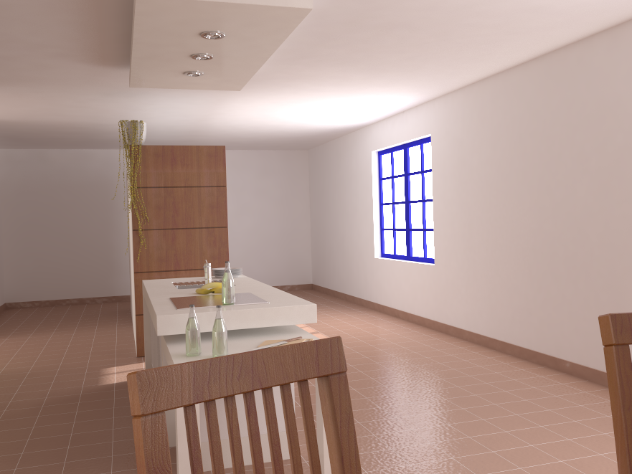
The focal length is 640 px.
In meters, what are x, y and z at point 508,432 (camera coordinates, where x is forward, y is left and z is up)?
(3.62, -1.10, -1.11)

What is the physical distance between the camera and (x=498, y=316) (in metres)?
5.79

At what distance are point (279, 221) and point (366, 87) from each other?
5455 mm

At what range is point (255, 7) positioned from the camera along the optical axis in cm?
330

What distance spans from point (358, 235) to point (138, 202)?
389 centimetres

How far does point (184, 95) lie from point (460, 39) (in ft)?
9.36

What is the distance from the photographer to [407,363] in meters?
5.42

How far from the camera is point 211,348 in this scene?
3064mm

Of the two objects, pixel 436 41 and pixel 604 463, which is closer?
pixel 604 463

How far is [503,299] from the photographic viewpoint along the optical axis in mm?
5687

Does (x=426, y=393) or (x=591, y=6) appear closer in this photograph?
(x=591, y=6)

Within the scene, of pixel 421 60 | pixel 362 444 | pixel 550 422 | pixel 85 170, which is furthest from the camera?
pixel 85 170

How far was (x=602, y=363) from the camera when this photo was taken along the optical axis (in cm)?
454

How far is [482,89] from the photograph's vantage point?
5882 mm

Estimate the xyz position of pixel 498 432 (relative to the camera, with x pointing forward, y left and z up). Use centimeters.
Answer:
(363, -104, -112)

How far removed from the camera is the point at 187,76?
4.80 metres

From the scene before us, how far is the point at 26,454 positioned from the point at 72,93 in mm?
3576

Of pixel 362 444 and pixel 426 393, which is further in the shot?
pixel 426 393

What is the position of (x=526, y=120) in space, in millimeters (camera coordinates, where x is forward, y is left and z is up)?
(5259, -1755, 973)

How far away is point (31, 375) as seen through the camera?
544 centimetres

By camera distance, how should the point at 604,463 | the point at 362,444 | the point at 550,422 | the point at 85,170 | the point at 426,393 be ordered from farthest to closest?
the point at 85,170 > the point at 426,393 > the point at 550,422 > the point at 362,444 > the point at 604,463

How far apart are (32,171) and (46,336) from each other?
375cm

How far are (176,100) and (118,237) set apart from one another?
15.1 ft
